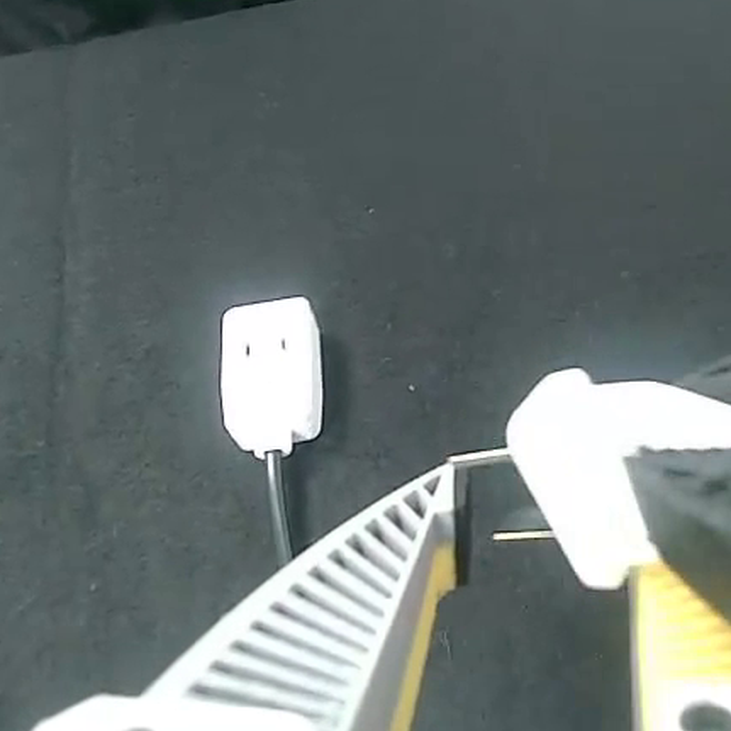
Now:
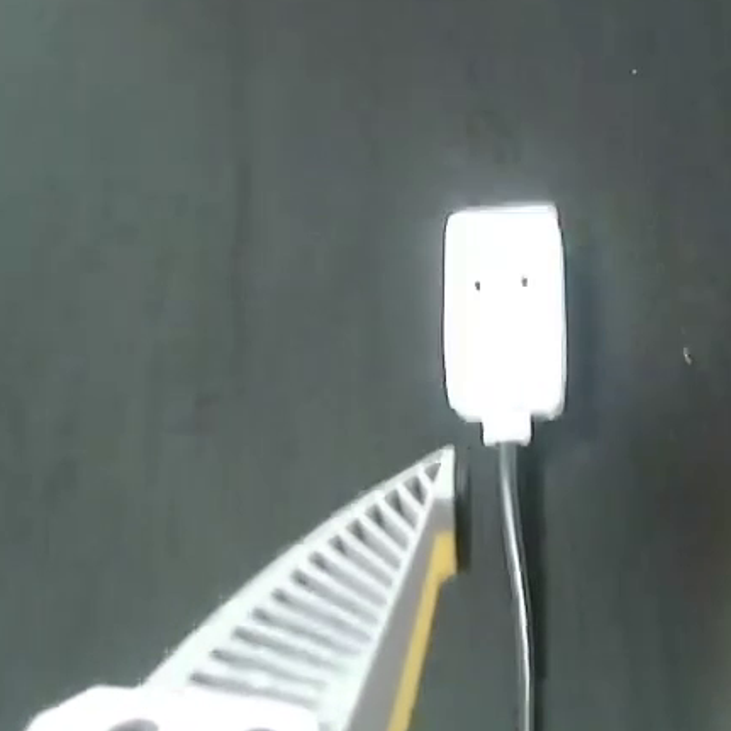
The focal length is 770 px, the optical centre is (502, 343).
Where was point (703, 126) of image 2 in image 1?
[410, 245]
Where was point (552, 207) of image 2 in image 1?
[305, 298]
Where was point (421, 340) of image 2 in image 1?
[211, 404]
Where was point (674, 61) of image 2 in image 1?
[388, 209]
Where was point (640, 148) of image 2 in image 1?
[368, 263]
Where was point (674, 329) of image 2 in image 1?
[397, 371]
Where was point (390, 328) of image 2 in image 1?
[187, 400]
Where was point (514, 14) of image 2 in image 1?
[276, 190]
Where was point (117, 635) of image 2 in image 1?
out of view
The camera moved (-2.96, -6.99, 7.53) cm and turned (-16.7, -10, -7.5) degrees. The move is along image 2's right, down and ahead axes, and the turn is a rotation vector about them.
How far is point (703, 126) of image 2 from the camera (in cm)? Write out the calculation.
Match in image 1: (410, 245)
Lens distortion: small
Without the rotation = (410, 245) rotated by (16.7, 10, 7.5) degrees = (574, -1)
Disparity in x = 574 - 703 = -129 px
Pixels from centre = 574 - 502 = 72 px
Depth = (focal length * move right - pixels from centre * move ahead) / disparity = (770 * (-2.96) - 72 * 7.53) / (-129) = (-2279.2 - 542.16) / (-129) = -2821.36 / (-129) = 21.9 cm
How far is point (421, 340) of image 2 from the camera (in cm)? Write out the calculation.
Match in image 1: (211, 404)
Lens distortion: small
Without the rotation = (211, 404) rotated by (16.7, 10, 7.5) degrees = (361, 150)
Disparity in y = 150 - 340 = -190 px
Pixels from centre = 150 - 343 = -193 px
Depth = (focal length * move down - pixels from centre * move ahead) / disparity = (770 * (-6.99) - (-193) * 7.53) / (-190) = (-5382.3 - (-1453.29)) / (-190) = -3929.01 / (-190) = 20.7 cm
